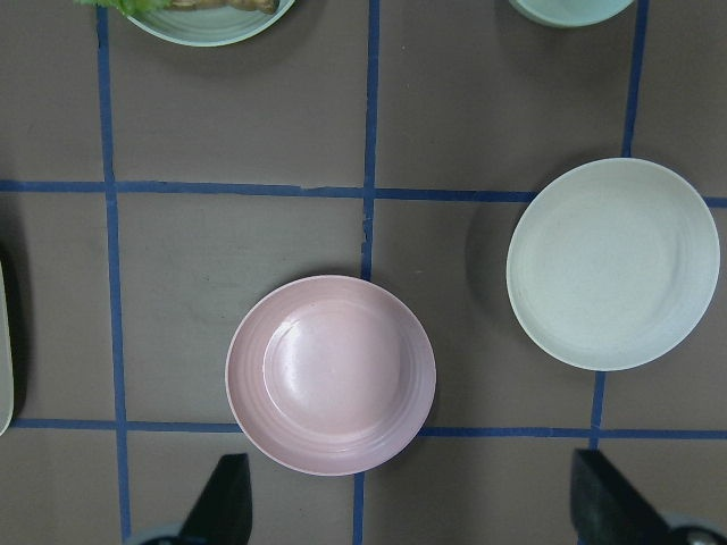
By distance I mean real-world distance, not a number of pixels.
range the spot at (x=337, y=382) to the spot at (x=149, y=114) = 12.2 inches
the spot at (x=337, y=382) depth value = 20.8 inches
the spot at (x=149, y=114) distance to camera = 19.0 inches
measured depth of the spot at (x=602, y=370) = 21.1 inches
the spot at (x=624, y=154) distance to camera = 19.7 inches
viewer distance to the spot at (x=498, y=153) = 19.6 inches
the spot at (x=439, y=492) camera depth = 21.8 inches
